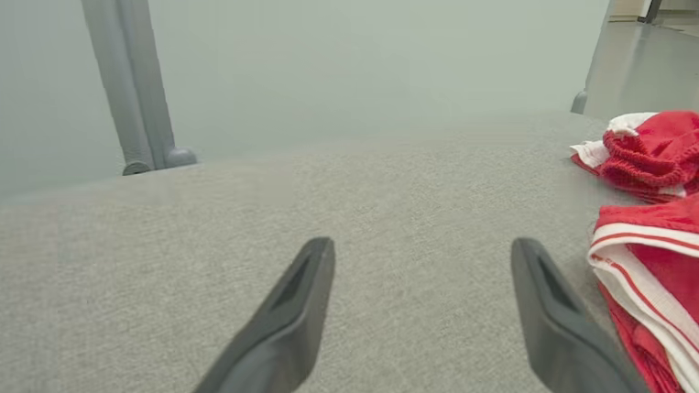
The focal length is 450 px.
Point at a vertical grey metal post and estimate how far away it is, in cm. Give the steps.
Position in the image: (126, 25)
Endpoints: (92, 46), (152, 31)
Span in pixels = √((152 - 92)² + (46 - 31)²) = 62 px
Real span ≈ 7.4 cm
Depth = focal length × real span / span in pixels = 450 × 7.4 / 62 = 53.7 cm
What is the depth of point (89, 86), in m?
0.561
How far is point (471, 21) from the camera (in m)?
0.868
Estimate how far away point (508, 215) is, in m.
0.335
